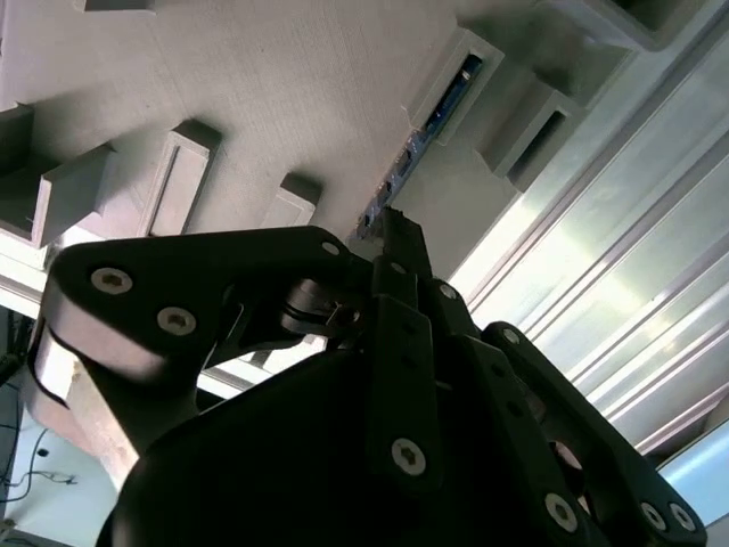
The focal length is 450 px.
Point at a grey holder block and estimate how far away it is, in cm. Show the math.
Location: (190, 145)
Endpoints: (157, 174), (199, 190)
Size in the image = √((199 − 157)² + (190 − 174)²) = 45 px
True size ≈ 1.8 cm
Distance = focal length × true size / size in the image = 450 × 1.8 / 45 = 18.0 cm
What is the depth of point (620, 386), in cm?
25.9
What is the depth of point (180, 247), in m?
0.09
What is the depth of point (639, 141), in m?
0.19
